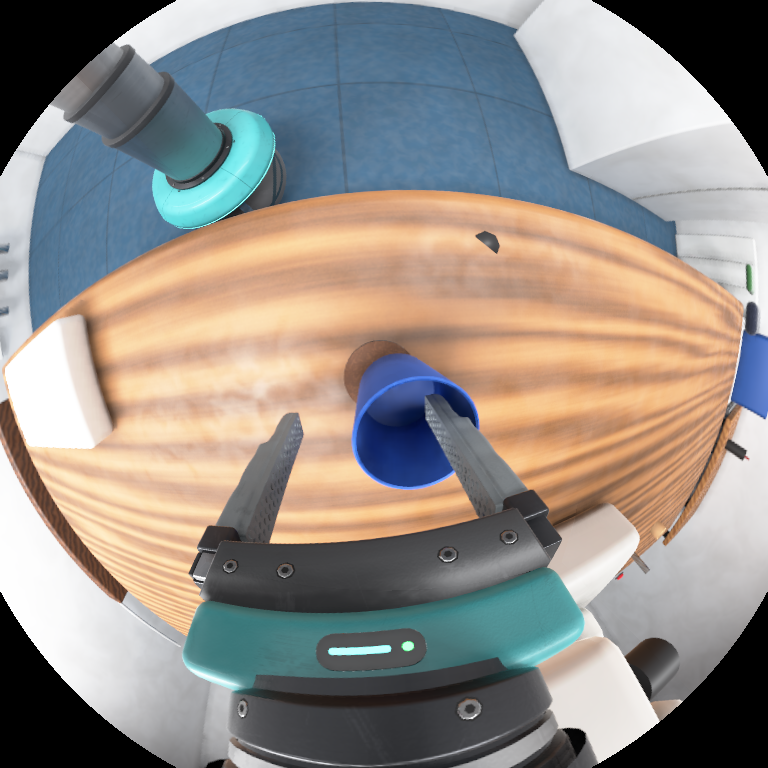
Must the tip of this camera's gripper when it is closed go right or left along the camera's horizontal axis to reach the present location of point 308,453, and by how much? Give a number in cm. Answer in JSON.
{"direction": "left", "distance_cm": 5.2}

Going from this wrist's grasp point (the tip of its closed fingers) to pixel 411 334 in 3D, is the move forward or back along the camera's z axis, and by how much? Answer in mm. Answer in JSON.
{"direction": "forward", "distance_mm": 27}

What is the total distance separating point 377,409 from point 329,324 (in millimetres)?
72

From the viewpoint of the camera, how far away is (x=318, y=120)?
619 mm

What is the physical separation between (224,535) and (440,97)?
1392 mm

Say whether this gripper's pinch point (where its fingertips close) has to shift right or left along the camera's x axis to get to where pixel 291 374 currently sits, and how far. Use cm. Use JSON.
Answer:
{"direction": "left", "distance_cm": 5.8}

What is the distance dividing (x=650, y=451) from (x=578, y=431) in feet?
0.96

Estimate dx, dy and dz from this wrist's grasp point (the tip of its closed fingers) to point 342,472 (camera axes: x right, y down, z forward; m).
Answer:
(-0.024, 0.060, 0.061)

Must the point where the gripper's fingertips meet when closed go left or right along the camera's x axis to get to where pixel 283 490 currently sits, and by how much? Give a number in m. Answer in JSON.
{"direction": "left", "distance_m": 0.033}

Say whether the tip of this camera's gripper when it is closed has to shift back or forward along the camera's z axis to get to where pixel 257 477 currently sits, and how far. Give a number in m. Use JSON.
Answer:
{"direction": "back", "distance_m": 0.070}

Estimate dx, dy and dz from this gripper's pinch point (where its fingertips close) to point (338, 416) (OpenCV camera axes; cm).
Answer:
(-2.3, 0.6, 4.3)

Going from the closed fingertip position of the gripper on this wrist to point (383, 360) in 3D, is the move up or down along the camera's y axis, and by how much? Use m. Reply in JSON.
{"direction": "up", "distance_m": 0.036}

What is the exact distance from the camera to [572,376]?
22.3cm

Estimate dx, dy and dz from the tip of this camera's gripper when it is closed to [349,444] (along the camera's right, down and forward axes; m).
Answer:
(-0.016, 0.031, 0.052)

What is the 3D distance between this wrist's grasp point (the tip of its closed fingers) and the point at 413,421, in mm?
52

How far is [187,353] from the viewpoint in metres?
0.18

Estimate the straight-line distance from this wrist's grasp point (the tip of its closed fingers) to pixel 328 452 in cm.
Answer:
7.4

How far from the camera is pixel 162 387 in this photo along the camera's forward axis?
0.18 metres

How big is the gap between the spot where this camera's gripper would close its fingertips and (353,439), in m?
0.04

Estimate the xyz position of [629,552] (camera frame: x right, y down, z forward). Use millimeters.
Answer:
(358, 246, 204)
